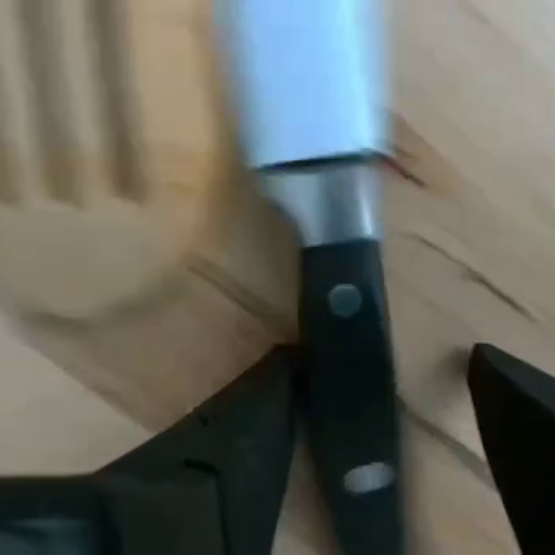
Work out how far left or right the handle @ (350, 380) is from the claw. left 1.0 cm
